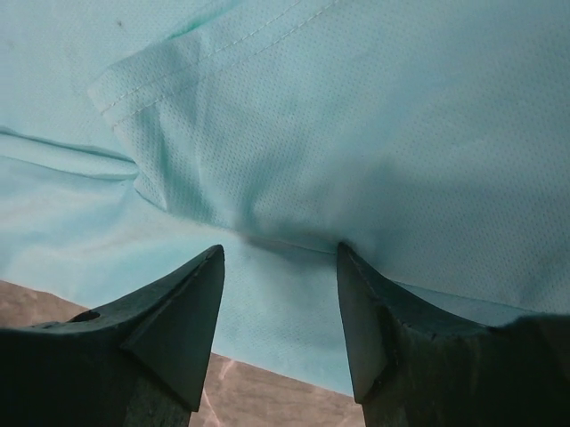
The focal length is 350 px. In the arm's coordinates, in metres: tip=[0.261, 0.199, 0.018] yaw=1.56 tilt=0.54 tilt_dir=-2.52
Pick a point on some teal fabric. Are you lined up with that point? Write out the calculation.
Teal fabric: at (273, 129)
Going straight down, the gripper lands at: (286, 246)
Gap right in the image ~ -0.003 m
Gap up in the image ~ 0.052 m
Image right, in the arm's axes = (cos(yaw), sin(yaw)) = (cos(1.56), sin(1.56)) = (0.011, 1.000)
Image up, in the arm's axes = (-sin(yaw), cos(yaw)) = (-1.000, 0.011)
Move = gap right * image right + gap up * image up = -0.003 * (0.011, 1.000) + 0.052 * (-1.000, 0.011) = (-0.052, -0.002) m
Goal = tip + move = (0.261, 0.199) + (-0.052, -0.002) = (0.209, 0.197) m
Distance to move = sqrt((-0.052)**2 + (-0.002)**2) = 0.052 m
Lined up (within 0.02 m)? 0.052 >= 0.02, so no
